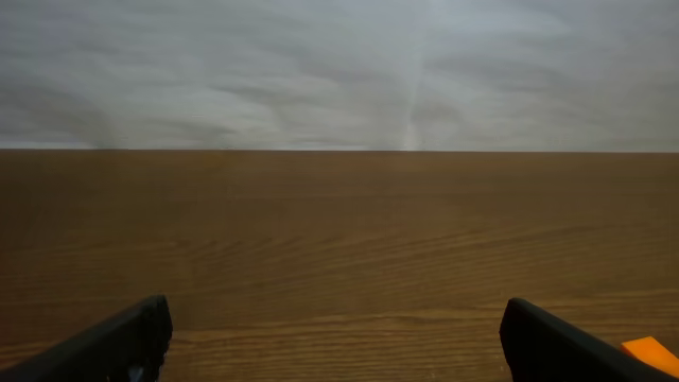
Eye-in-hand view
(1) Tell me how far into the scene the point at 560,279 sits, measured from the camera. Use centimeters. Just the number.
Solution: 37.5
(2) What distance is the point at 330,120 from the camera at, in centimeters? Just the number.
Solution: 62.4
(3) If you measured from the camera, would the point at 275,262 or the point at 551,125 be closer?
Solution: point at 275,262
(4) Can you tell how far the point at 591,125 is from the camera, in centimeters? Just the number.
Solution: 71.0
(5) Let me know the depth of the point at 313,97. Use centimeters. Just the number.
Solution: 59.8
(6) What's the z-distance of the point at 524,109 from the camera, in centimeters? Just the number.
Solution: 66.9
(7) If you measured straight from the point at 591,125 to the point at 551,125 with a ruler, what would you get, in centimeters? Just the number.
Solution: 9.5
(8) What's the 3D distance the point at 330,120 to the point at 313,97, in centimeters? Just the number.
Solution: 5.3
